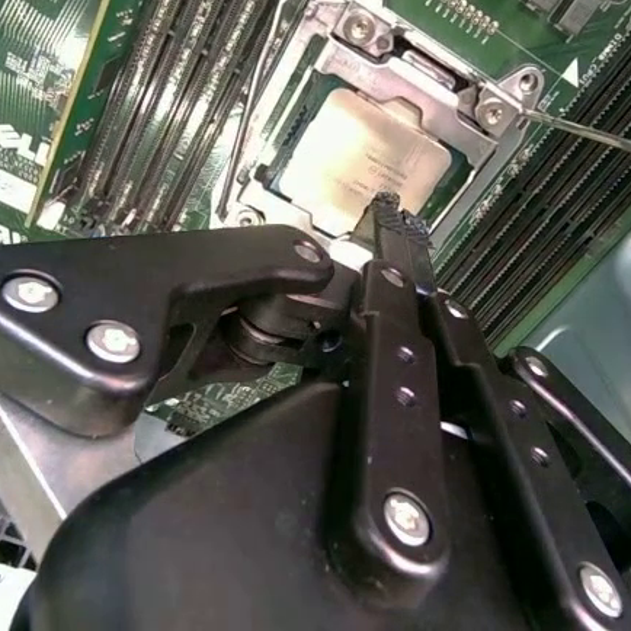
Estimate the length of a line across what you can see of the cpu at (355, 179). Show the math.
True size ≈ 4.2 cm
Opposite edges: (322, 228), (397, 120)
Apparent size = √((397 − 322)² + (228 − 120)²) = 131 px
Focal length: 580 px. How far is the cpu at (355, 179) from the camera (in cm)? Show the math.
Depth = focal length × true size / apparent size = 580 × 4.2 / 131 = 18.6 cm
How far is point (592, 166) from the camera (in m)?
0.182
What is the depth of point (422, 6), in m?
0.159
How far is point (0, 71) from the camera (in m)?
0.169
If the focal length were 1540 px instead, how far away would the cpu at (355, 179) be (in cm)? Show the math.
Depth = focal length × true size / apparent size = 1540 × 4.2 / 131 = 49.4 cm
